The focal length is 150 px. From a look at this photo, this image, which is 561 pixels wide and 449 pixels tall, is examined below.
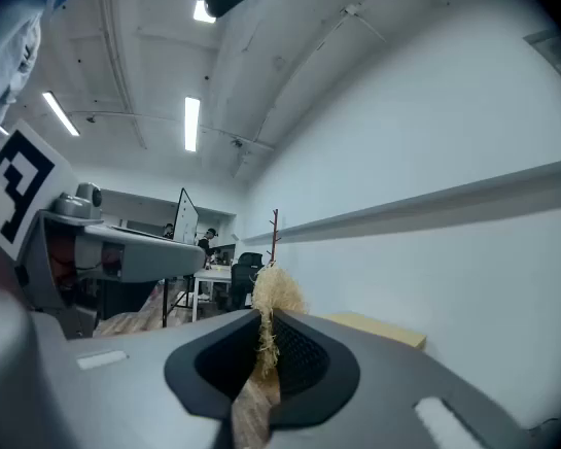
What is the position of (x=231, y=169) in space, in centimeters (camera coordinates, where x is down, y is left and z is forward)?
(-144.4, 126.3, 380.8)

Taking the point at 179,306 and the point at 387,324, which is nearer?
the point at 387,324

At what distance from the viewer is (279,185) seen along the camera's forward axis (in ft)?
7.339

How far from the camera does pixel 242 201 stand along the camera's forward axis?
3932mm

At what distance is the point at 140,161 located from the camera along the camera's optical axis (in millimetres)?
2865

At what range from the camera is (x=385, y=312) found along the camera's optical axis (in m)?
0.810

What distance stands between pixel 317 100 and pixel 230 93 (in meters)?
1.228

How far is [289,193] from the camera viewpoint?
192.7 cm

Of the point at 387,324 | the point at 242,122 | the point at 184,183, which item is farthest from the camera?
the point at 184,183

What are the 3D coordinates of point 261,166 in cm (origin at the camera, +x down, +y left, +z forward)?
(-123.6, 38.0, 318.1)

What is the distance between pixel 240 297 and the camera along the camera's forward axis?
168.5 cm

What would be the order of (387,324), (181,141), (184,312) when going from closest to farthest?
1. (387,324)
2. (184,312)
3. (181,141)

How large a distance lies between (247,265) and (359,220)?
4.127 ft

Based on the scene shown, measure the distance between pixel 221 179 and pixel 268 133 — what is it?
76.26 inches

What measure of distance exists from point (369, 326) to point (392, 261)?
1.405 ft

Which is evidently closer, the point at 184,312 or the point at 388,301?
the point at 388,301

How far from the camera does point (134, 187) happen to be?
2.748 m

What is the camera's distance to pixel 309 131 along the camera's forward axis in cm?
176.0

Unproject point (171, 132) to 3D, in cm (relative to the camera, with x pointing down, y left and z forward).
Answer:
(-197.3, 223.3, 255.7)

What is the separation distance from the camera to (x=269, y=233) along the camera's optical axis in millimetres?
2272

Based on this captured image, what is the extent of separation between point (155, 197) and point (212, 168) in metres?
1.575

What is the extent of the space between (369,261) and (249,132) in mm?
2724

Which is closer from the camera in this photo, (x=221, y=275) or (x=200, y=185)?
(x=221, y=275)
